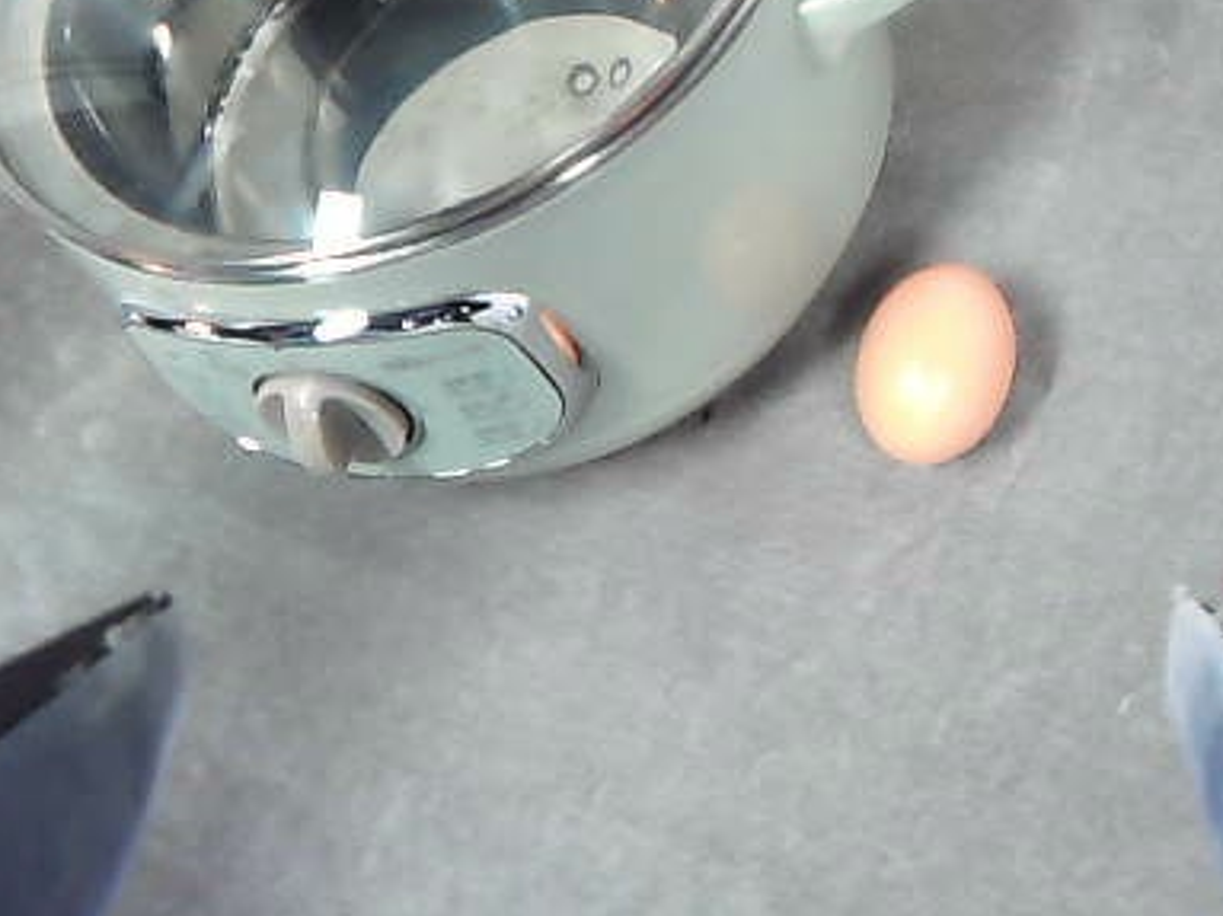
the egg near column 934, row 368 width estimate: 4.2 cm
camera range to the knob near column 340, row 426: 35.7 cm
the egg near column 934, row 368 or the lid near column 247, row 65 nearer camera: the egg
